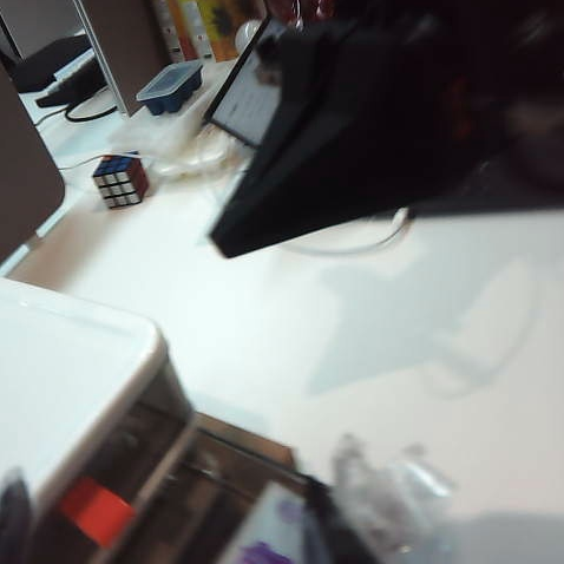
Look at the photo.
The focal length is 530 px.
Q: Check whether the width of the puzzle cube is under 100 millimetres. Write 1 for yes and 0 for no.
A: 1
Q: How far does the camera sit from the puzzle cube? No need to be exact.
A: 749 millimetres
